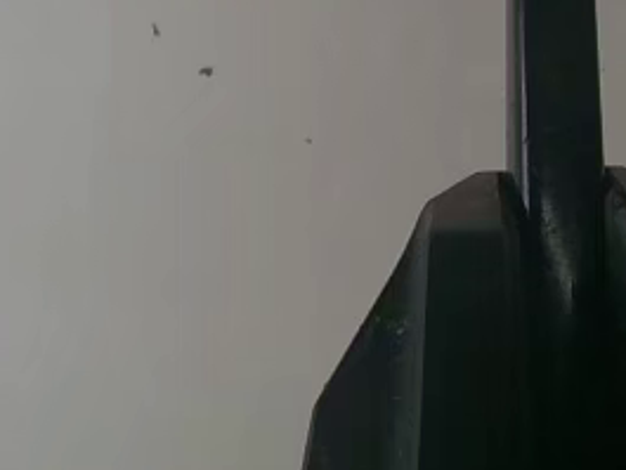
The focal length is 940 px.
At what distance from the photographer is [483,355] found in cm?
6.5

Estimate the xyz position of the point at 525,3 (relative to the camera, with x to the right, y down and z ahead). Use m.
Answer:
(0.022, -0.024, 0.094)

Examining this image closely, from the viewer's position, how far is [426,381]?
0.210ft

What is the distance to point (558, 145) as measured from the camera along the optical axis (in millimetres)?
87

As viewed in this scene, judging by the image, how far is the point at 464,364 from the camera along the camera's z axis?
0.212 ft

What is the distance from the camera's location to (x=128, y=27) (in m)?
0.242

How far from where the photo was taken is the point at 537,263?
8.3 centimetres

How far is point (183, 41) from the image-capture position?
233 mm

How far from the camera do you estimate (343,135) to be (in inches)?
7.99

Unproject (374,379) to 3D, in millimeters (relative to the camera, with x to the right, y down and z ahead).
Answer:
(5, 10, 69)

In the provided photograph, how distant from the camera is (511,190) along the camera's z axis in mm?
87
